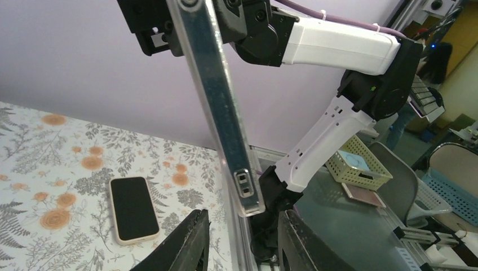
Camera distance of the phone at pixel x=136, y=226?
approximately 44.3 centimetres
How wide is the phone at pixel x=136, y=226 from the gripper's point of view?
approximately 7.3 centimetres
